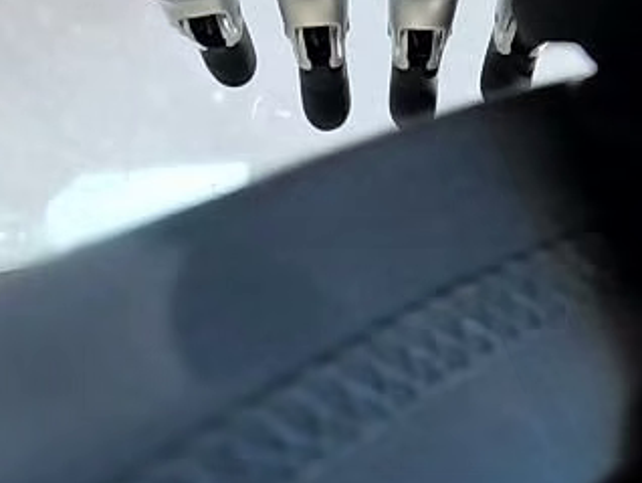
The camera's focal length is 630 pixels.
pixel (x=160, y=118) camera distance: 59 cm
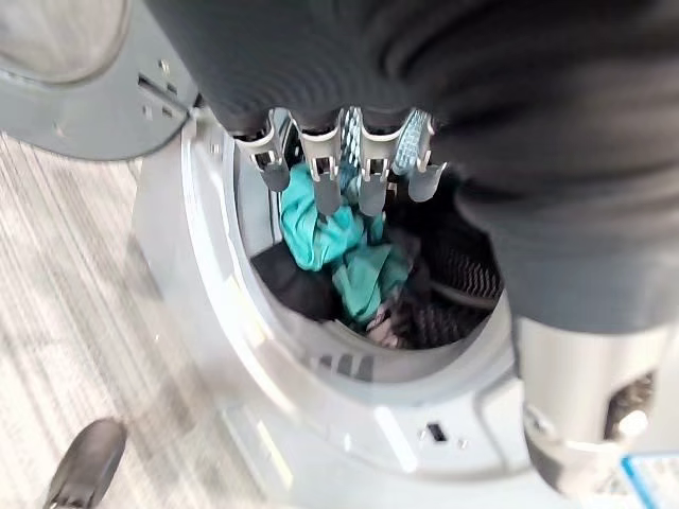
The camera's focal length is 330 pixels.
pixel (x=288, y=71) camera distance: 7 cm
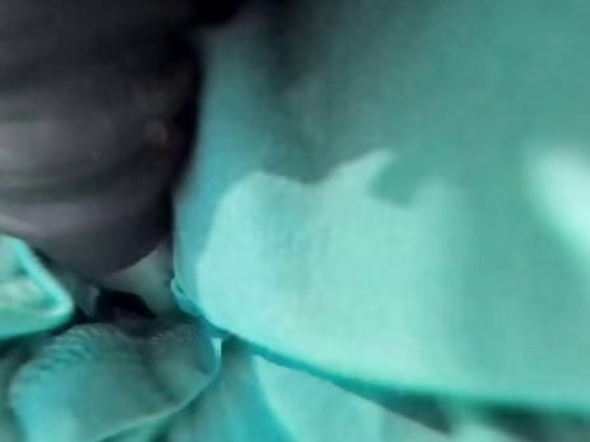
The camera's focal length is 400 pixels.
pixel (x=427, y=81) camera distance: 7 cm
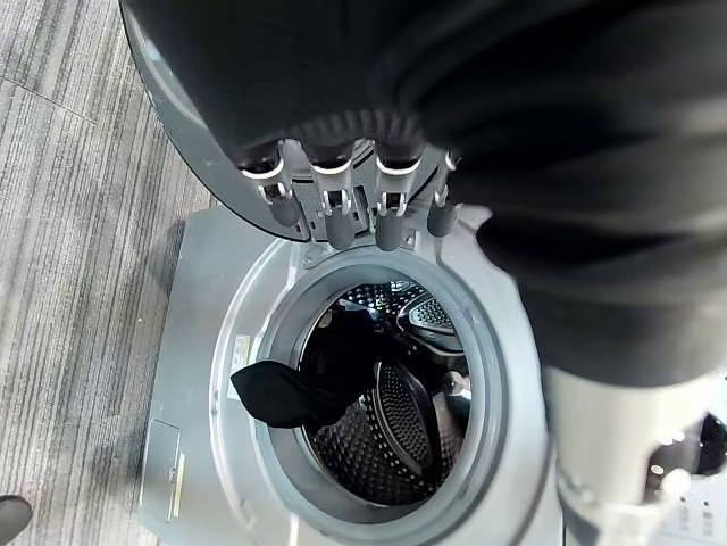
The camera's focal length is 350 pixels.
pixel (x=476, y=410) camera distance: 34 cm
